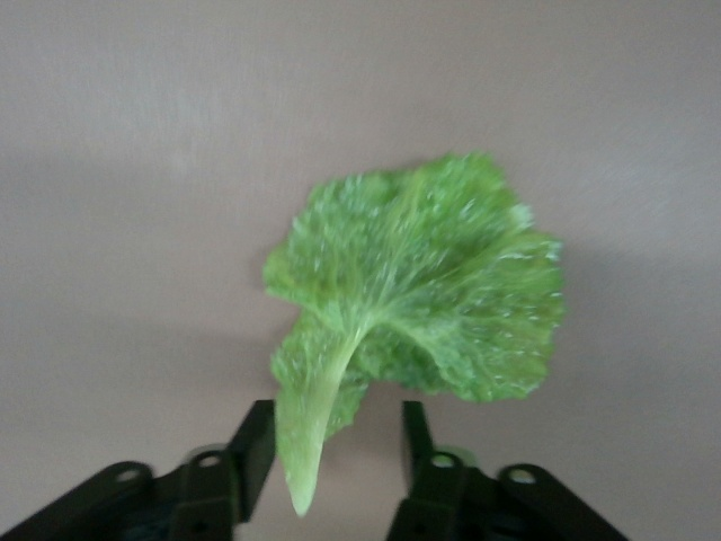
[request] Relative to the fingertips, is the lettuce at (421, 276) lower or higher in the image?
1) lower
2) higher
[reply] 2
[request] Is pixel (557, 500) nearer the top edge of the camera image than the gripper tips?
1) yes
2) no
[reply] 2
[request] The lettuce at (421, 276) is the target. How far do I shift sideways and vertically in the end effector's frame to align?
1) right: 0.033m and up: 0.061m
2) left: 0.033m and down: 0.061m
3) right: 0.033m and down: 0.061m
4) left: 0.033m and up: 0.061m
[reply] 1
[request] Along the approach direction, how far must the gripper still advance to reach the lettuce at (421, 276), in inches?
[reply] 0.6in
